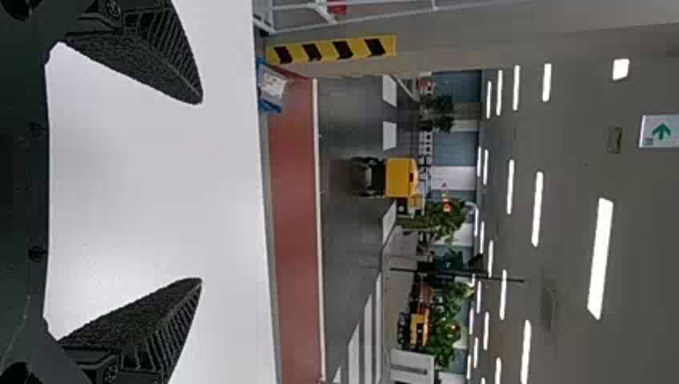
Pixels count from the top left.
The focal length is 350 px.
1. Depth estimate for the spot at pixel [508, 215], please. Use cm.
~841.3 cm
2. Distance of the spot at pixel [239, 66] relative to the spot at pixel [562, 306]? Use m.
~5.441 m
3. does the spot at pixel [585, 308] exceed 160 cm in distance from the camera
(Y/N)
Y
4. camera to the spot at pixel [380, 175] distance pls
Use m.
~4.935 m
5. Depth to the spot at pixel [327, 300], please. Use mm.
~3650 mm
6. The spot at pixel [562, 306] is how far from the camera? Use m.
~4.577 m
